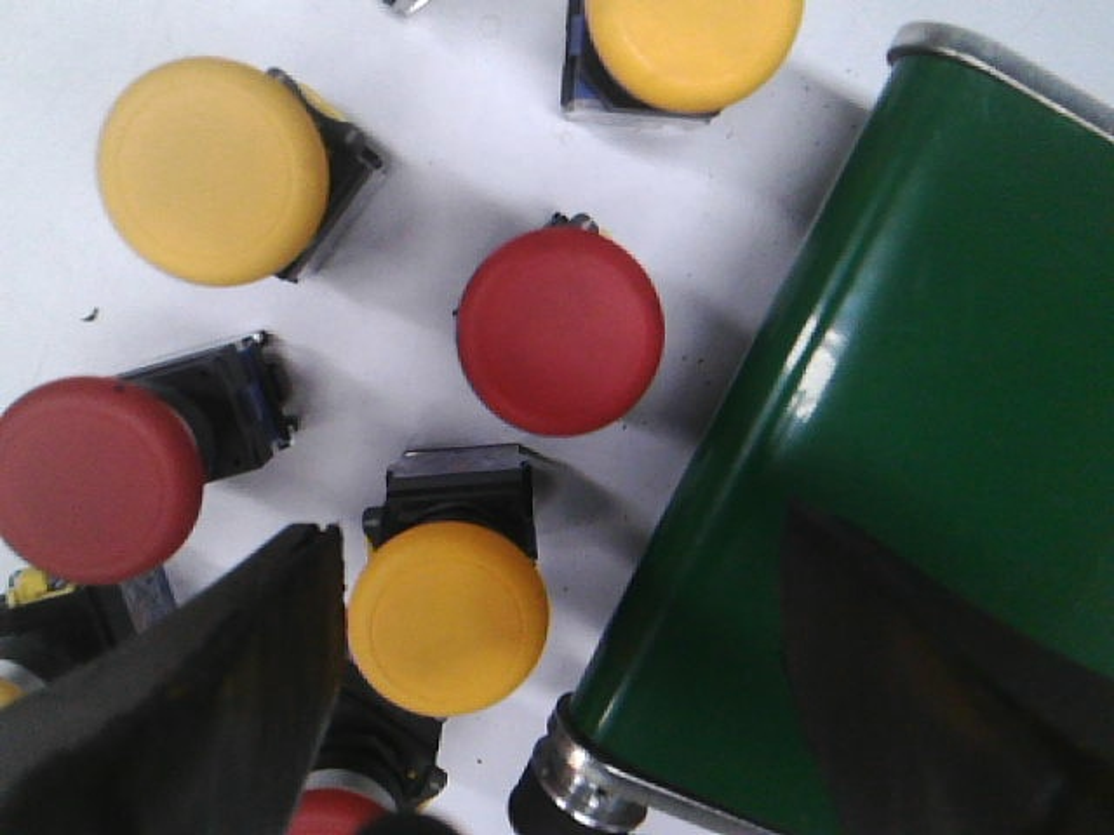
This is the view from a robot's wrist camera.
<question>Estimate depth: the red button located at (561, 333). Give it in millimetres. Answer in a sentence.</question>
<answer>Along the camera's viewing axis, the red button located at (561, 333) is 153 millimetres out.</answer>
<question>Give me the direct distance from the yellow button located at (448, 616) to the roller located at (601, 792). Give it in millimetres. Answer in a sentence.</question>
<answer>The distance separating the yellow button located at (448, 616) and the roller located at (601, 792) is roughly 51 millimetres.</answer>
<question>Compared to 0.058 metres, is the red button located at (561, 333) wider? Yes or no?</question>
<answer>No</answer>
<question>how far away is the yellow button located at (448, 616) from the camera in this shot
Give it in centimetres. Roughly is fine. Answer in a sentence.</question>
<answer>The camera is separated from the yellow button located at (448, 616) by 16 centimetres.</answer>
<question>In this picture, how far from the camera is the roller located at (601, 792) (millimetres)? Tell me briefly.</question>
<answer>The depth of the roller located at (601, 792) is 175 millimetres.</answer>
